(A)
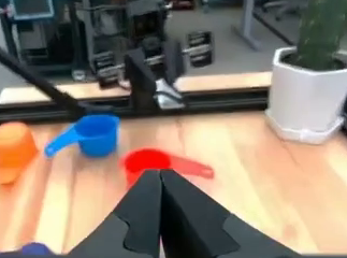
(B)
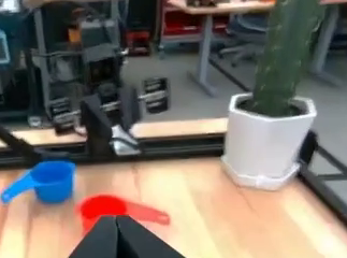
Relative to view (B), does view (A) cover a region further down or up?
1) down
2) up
1)
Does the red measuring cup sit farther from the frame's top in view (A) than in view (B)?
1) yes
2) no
2)
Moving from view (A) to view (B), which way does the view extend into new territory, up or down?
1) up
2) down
1)
